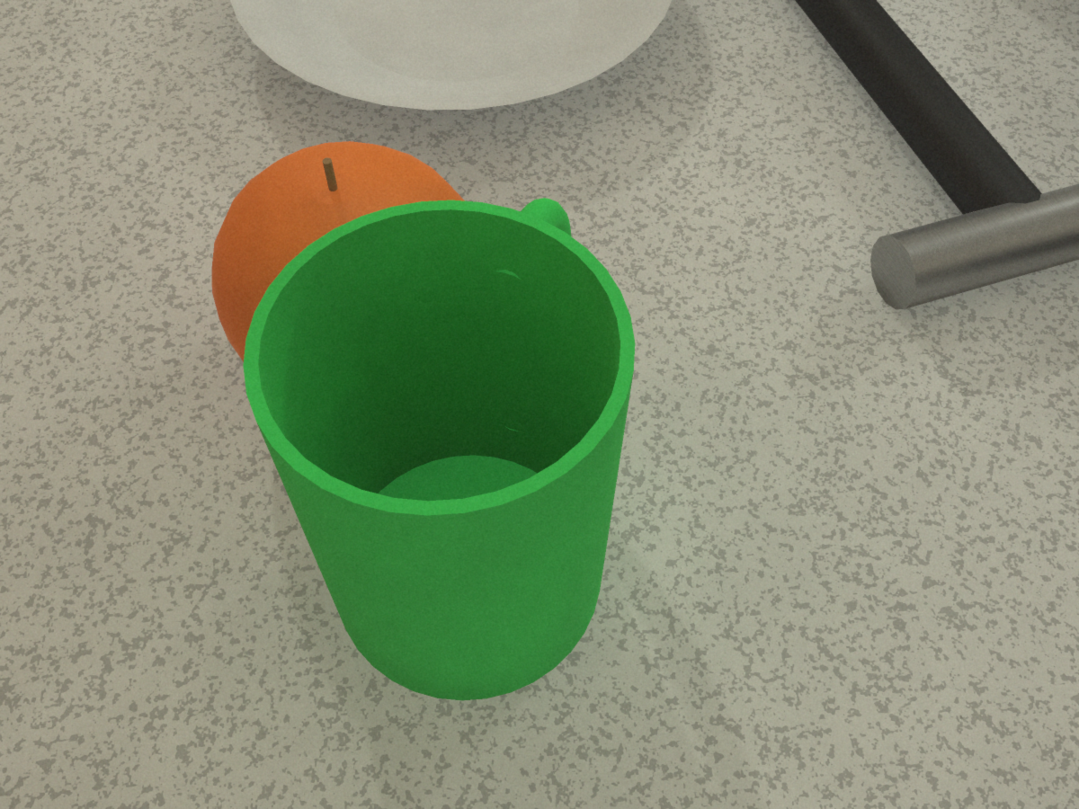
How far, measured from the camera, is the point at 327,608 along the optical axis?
11.51 inches

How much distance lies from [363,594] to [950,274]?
0.230 metres

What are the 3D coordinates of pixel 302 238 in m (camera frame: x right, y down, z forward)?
(-0.065, -0.045, 0.271)

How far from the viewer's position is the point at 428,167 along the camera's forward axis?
0.989 ft

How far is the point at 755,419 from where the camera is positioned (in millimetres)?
330

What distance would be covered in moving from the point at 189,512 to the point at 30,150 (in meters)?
0.186

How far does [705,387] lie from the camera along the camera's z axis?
1.104ft

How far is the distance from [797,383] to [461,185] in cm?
15.0

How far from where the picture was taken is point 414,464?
0.312 meters

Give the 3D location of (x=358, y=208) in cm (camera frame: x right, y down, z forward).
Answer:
(-5.0, -5.4, 27.5)

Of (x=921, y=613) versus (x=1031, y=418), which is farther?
(x=1031, y=418)

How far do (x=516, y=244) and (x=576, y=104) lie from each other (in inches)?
8.10

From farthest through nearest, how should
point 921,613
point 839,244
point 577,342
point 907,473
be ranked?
1. point 839,244
2. point 907,473
3. point 921,613
4. point 577,342

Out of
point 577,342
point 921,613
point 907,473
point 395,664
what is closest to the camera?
point 577,342

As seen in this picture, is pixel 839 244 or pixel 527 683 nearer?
pixel 527 683

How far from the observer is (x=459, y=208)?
22.5 cm

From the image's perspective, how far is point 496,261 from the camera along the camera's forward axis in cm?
23.7

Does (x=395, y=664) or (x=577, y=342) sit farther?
(x=395, y=664)

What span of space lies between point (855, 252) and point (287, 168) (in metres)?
0.209

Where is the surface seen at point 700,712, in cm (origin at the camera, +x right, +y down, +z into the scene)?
(4.5, 8.6, 27.7)

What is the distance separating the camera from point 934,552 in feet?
0.998

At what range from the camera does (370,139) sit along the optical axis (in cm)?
40.1

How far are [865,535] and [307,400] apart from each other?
6.89 inches
